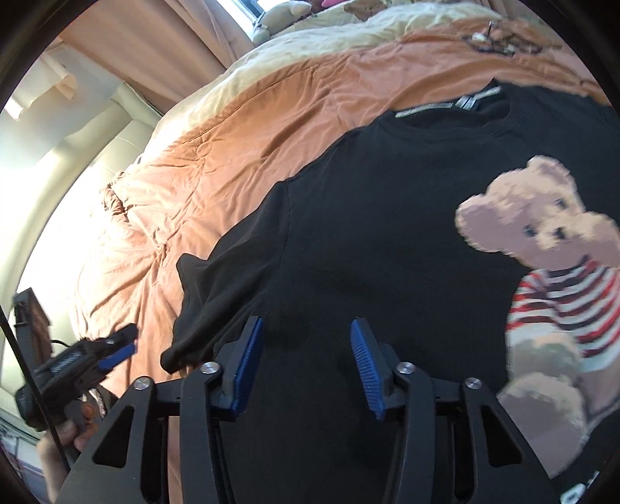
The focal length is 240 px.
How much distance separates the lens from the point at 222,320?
0.263 meters

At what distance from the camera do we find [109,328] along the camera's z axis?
448 millimetres

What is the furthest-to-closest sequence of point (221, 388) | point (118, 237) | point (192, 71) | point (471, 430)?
point (192, 71), point (118, 237), point (221, 388), point (471, 430)

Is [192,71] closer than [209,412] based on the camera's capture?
No

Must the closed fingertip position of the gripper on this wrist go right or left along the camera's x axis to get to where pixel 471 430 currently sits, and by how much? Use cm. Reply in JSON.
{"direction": "right", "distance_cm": 4.7}

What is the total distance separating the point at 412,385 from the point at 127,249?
2.550 ft

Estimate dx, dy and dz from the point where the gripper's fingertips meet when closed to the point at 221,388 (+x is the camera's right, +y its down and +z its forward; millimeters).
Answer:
(-31, 8, -57)

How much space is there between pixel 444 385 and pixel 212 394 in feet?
0.272

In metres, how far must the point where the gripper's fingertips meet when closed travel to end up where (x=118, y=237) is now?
0.811

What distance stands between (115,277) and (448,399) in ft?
2.457

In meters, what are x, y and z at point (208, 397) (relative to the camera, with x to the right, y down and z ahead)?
(-0.032, 0.043, 0.064)

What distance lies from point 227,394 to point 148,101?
61.73 inches

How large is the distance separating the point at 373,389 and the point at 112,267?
2.538 ft

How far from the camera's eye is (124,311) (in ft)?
1.526

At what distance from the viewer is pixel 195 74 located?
35.16 inches

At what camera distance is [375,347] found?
9.6 centimetres

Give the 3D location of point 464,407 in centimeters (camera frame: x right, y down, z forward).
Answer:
(5.2, 4.9, 5.8)

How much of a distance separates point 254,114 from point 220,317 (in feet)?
1.917

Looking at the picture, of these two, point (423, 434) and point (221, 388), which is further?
point (221, 388)

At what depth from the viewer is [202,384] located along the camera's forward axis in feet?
0.221

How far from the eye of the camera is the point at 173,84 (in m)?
0.908

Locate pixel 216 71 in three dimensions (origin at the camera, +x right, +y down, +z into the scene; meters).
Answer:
(-0.470, -0.949, 0.902)

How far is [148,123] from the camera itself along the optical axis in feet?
3.285

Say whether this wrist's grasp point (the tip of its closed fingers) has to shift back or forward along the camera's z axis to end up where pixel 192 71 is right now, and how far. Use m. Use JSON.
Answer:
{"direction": "forward", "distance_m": 0.745}

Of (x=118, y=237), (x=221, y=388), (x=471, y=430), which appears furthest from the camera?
(x=118, y=237)

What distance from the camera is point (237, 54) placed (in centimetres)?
83.1

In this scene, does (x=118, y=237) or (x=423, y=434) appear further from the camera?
(x=118, y=237)
